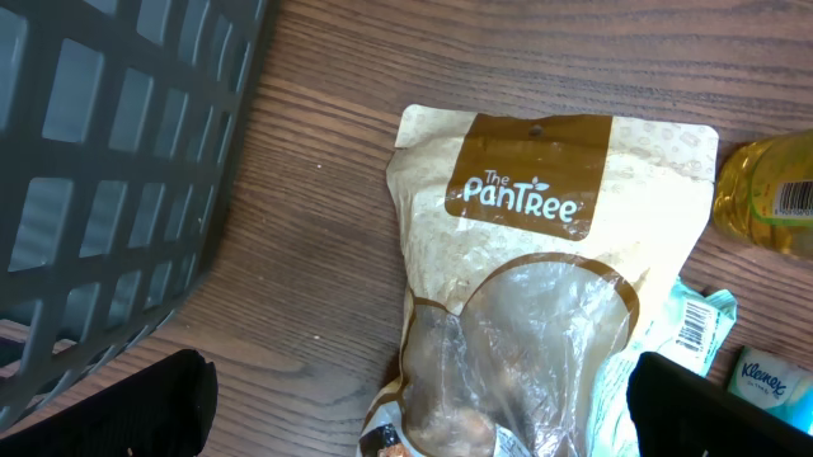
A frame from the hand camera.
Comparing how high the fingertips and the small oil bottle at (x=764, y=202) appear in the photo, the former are lower.
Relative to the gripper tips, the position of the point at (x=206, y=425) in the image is lower.
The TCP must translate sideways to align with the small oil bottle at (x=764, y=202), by 0.17 m to the right.
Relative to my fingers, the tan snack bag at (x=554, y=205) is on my right.
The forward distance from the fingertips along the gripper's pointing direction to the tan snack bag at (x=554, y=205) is 0.11 m.
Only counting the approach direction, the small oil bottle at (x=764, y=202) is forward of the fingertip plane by 0.11 m.
